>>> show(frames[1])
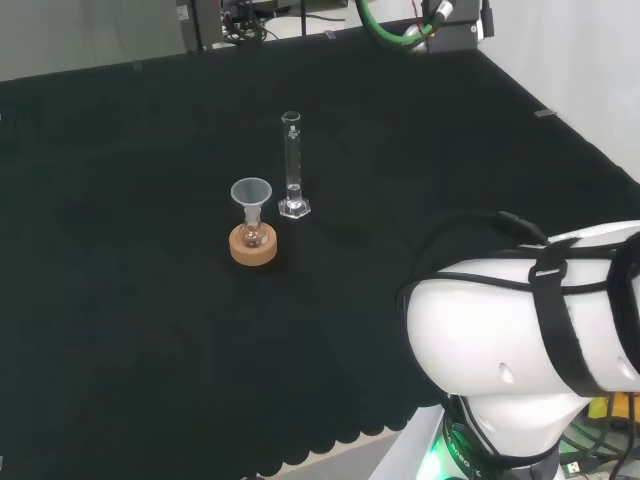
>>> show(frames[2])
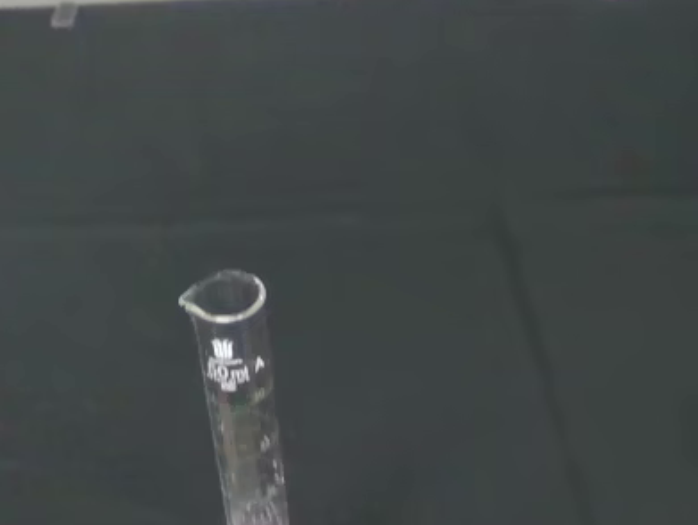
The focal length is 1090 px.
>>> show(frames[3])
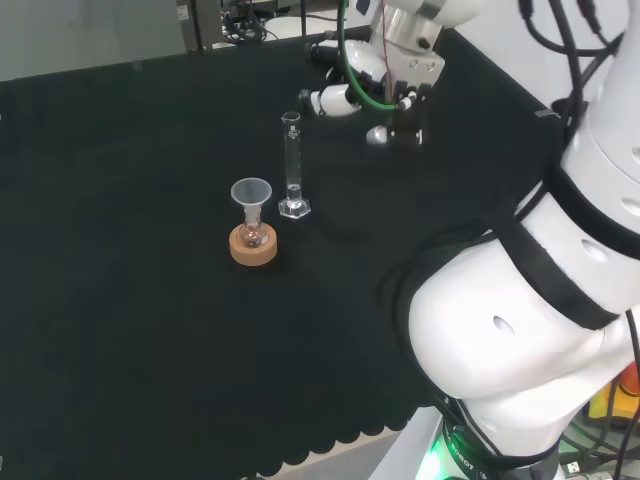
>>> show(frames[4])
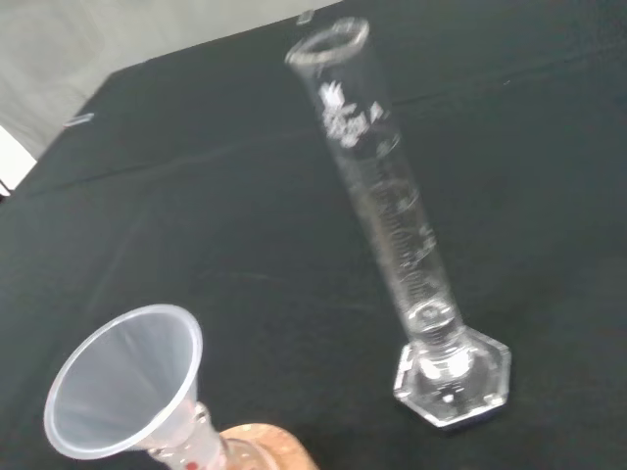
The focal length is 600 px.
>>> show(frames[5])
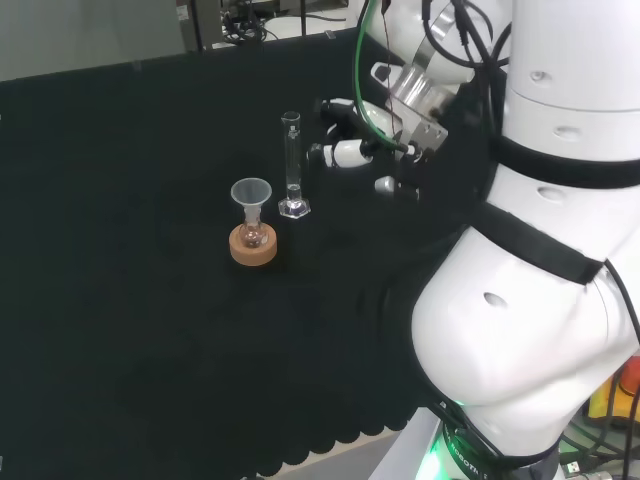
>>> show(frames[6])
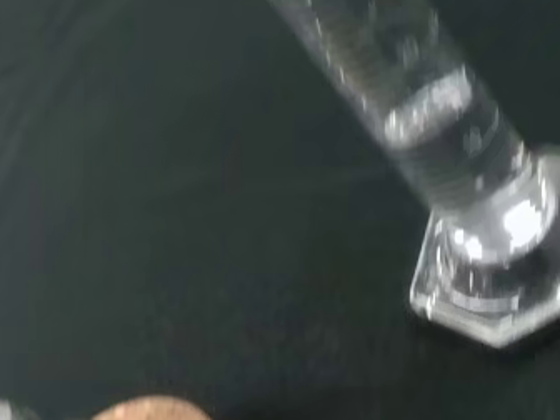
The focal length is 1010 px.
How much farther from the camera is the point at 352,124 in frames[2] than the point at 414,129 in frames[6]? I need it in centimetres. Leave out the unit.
60.6

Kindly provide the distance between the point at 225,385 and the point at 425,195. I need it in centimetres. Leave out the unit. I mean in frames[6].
8.7

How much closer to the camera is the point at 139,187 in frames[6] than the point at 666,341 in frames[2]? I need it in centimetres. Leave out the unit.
22.4

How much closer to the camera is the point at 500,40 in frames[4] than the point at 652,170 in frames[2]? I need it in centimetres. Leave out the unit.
18.4

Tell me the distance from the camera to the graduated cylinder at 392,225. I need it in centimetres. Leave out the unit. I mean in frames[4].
24.6

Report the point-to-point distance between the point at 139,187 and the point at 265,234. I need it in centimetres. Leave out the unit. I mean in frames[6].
9.9

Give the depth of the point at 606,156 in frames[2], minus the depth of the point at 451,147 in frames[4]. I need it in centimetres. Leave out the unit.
30.7

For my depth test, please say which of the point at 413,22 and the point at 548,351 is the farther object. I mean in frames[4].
point at 413,22

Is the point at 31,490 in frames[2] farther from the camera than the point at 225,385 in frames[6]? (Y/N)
Y

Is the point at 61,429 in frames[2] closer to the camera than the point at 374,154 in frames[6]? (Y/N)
N

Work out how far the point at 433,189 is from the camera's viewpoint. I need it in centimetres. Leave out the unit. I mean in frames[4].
44.9

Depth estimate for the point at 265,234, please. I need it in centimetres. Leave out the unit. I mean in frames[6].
33.5

